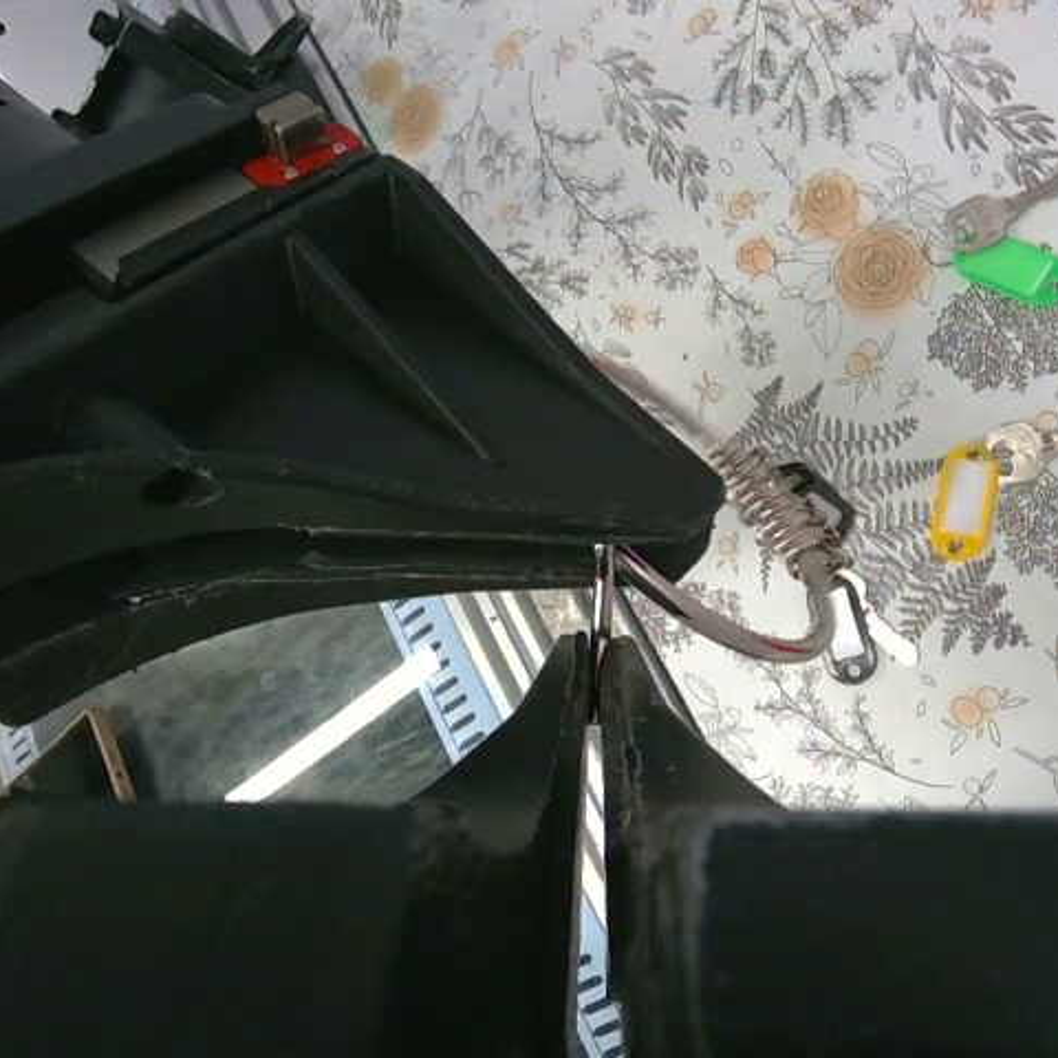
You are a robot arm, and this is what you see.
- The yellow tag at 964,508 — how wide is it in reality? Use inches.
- It measures about 0.9 inches.
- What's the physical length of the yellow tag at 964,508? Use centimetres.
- It comes to about 4.7 centimetres.
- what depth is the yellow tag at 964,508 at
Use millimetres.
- About 356 millimetres.
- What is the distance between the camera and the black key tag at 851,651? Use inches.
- It's 14.7 inches away.
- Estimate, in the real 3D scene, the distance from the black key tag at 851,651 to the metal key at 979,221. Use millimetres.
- They're about 188 millimetres apart.
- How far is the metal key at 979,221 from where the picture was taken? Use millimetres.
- Somewhere near 357 millimetres.
